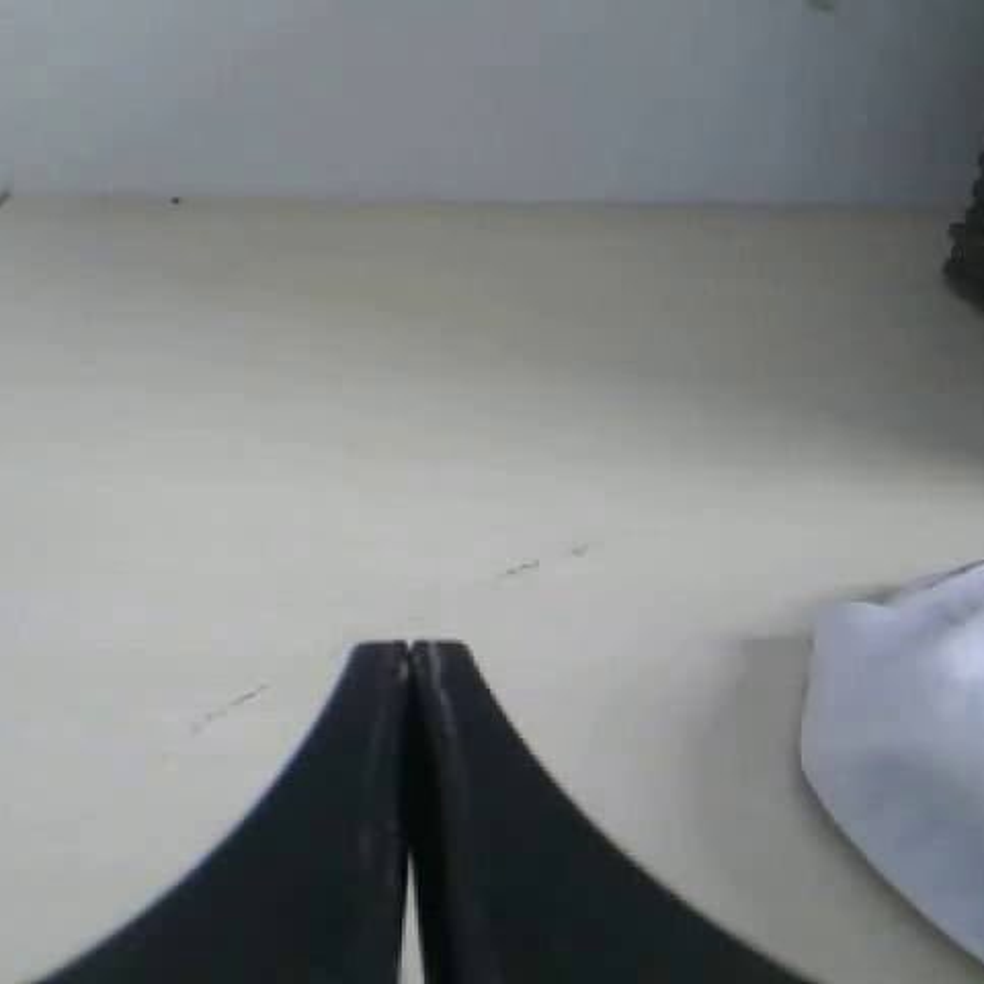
<question>Work out whether, in its camera frame, the gripper shifts up or down to point straight at the white T-shirt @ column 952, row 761.</question>
<answer>down</answer>
<question>In order to align with the white T-shirt, should the arm translate left or right?</question>
<answer>right</answer>
<question>Give me the range from the camera to the white T-shirt. (Unit: inches)</question>
<answer>11.7 inches</answer>
